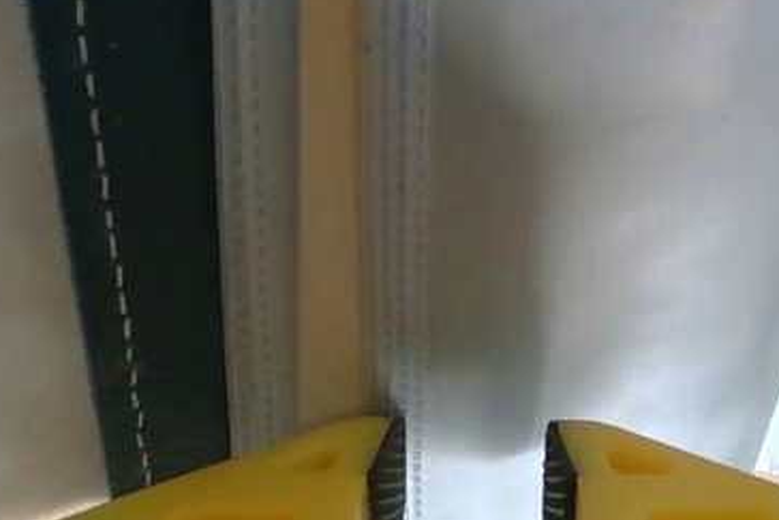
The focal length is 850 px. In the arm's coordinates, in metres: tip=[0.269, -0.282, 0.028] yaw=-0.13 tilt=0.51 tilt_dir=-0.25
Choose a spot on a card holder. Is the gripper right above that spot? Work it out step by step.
Card holder: at (120, 123)
Where the gripper would land: (466, 446)
Error right in the image ≈ -0.027 m
Error up in the image ≈ 0.044 m
Image right, in the arm's axes = (cos(yaw), sin(yaw)) = (cos(-0.13), sin(-0.13)) = (0.992, -0.130)
Image up, in the arm's axes = (-sin(yaw), cos(yaw)) = (0.130, 0.992)
Move = error right * image right + error up * image up = -0.027 * (0.992, -0.130) + 0.044 * (0.130, 0.992) = (-0.021, 0.047) m
Goal = tip + move = (0.269, -0.282) + (-0.021, 0.047) = (0.248, -0.235) m
Length of the move = sqrt((-0.021)^2 + 0.047^2) = 0.051 m
Lined up (within 0.02 m)? 0.051 >= 0.02, so no
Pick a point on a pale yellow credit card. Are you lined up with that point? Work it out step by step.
Pale yellow credit card: at (328, 187)
Where the gripper would land: (466, 446)
Error right in the image ≈ -0.012 m
Error up in the image ≈ 0.037 m
Image right, in the arm's axes = (cos(yaw), sin(yaw)) = (cos(-0.13), sin(-0.13)) = (0.992, -0.130)
Image up, in the arm's axes = (-sin(yaw), cos(yaw)) = (0.130, 0.992)
Move = error right * image right + error up * image up = -0.012 * (0.992, -0.130) + 0.037 * (0.130, 0.992) = (-0.007, 0.038) m
Goal = tip + move = (0.269, -0.282) + (-0.007, 0.038) = (0.262, -0.244) m
Length of the move = sqrt((-0.007)^2 + 0.038^2) = 0.039 m
Lined up (within 0.02 m)? 0.039 >= 0.02, so no
